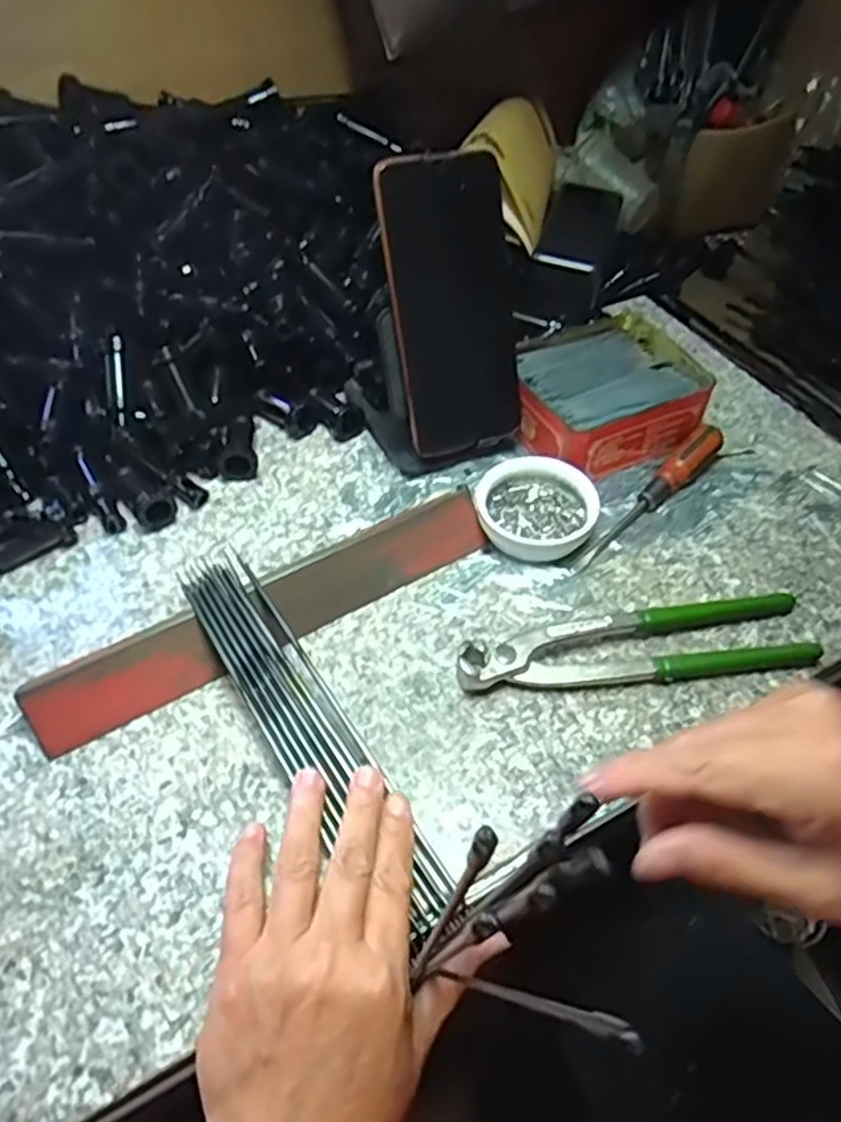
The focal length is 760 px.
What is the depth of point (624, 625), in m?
0.407
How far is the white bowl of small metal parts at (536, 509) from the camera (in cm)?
46.7
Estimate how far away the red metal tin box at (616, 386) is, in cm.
53.7
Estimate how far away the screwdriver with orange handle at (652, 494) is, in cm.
48.2
